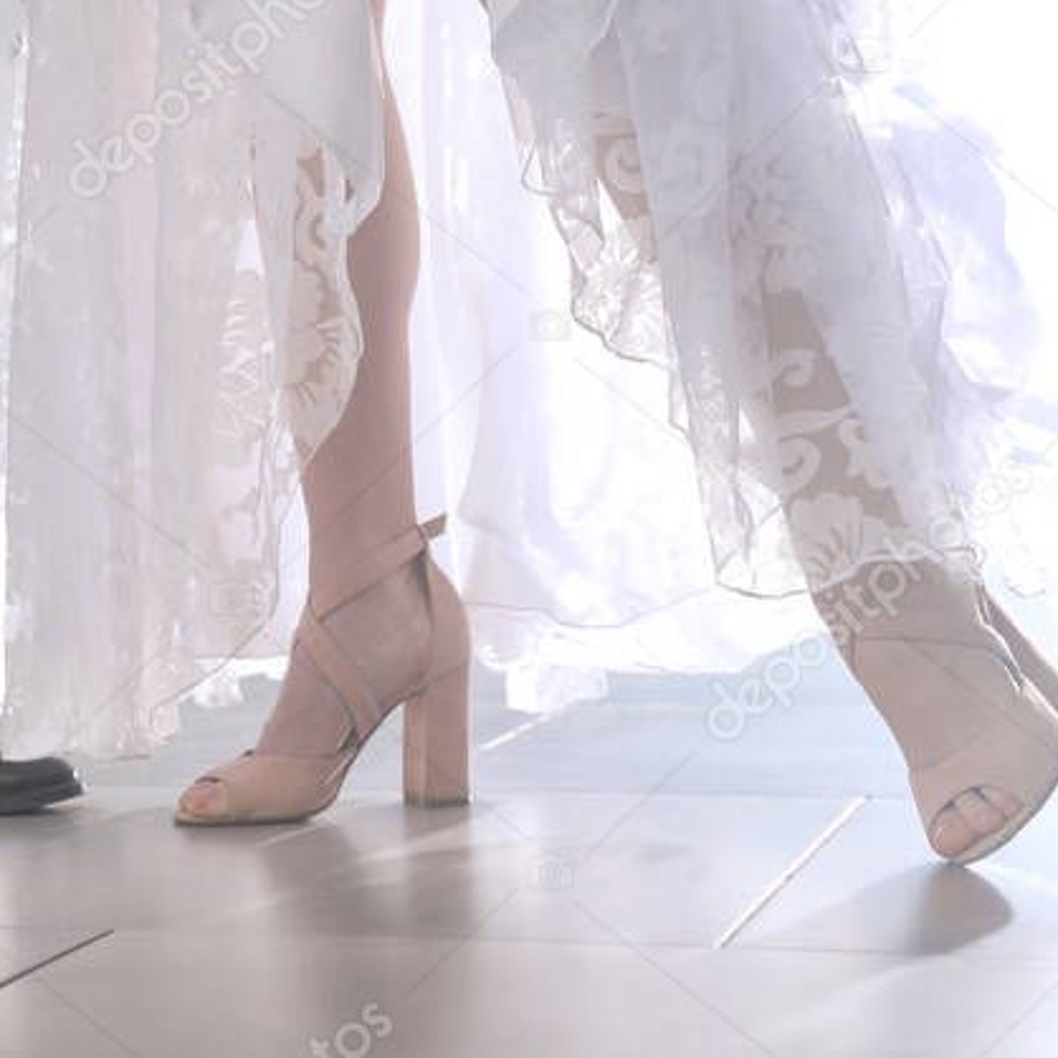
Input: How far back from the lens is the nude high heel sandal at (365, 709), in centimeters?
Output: That's 235.0 cm.
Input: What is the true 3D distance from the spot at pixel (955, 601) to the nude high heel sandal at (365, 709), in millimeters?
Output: Best guess: 379 mm.
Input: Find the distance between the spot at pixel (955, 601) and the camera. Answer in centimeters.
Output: About 217.6 cm.
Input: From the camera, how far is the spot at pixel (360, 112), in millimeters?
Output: Estimated at 2283 mm.
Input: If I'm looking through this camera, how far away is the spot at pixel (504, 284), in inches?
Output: Its depth is about 100.6 in.
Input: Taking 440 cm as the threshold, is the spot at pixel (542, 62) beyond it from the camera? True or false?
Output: False
